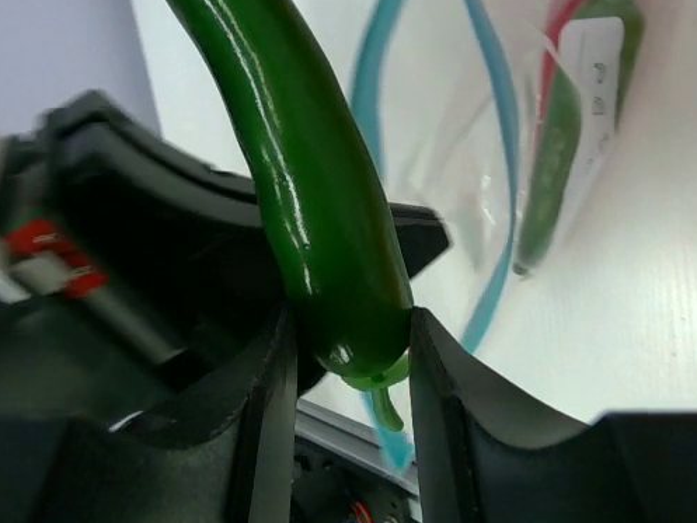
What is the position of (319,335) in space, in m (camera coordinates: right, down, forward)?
(-0.006, 0.016, 0.119)

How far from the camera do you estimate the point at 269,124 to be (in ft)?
0.38

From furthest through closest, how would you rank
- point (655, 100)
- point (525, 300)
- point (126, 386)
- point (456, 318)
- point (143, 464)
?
point (456, 318)
point (525, 300)
point (655, 100)
point (126, 386)
point (143, 464)

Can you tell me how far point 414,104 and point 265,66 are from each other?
0.910 ft

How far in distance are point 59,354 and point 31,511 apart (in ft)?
0.37

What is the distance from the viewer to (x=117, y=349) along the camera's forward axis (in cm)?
12.9

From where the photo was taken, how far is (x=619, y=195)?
0.934 feet

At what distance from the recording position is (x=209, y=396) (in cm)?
8.5

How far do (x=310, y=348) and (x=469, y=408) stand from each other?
0.04 m

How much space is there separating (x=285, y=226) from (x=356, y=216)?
1.6cm

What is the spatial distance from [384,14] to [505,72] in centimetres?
10.5

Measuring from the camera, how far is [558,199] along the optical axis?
1.023 feet

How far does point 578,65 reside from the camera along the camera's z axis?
0.28 meters

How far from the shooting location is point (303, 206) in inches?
4.78

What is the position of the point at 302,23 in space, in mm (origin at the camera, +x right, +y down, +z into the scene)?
(-10, -51, 115)

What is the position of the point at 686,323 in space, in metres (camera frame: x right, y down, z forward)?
(0.174, 0.032, 0.277)

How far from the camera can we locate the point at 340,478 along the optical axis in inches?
22.55

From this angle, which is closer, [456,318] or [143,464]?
[143,464]

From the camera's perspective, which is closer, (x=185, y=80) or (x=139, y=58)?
(x=185, y=80)

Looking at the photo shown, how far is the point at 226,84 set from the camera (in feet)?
0.38

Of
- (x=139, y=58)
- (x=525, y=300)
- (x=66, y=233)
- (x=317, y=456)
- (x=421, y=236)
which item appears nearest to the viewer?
(x=317, y=456)

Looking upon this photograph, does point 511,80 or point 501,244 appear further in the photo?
point 501,244

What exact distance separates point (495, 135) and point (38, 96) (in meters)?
0.58
